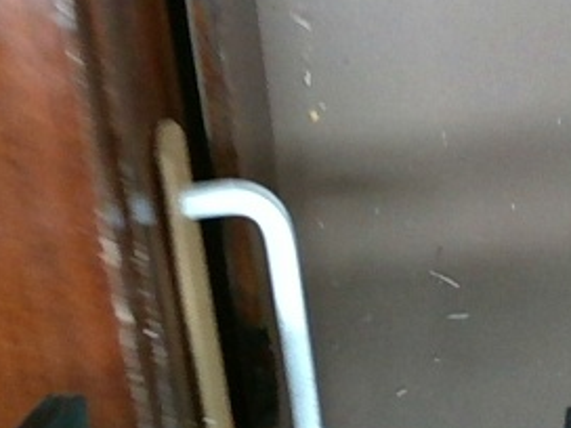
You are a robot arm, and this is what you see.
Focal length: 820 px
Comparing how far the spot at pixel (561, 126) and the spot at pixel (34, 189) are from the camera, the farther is the spot at pixel (561, 126).
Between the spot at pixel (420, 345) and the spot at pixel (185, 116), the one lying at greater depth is the spot at pixel (420, 345).
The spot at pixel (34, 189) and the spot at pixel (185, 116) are 9.0 centimetres apart.
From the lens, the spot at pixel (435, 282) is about 40.8 centimetres away.
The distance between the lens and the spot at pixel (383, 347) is 41.9 centimetres.
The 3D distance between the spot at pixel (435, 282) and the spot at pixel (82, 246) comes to 24.9 centimetres.
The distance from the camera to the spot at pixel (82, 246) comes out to 19.3 centimetres.
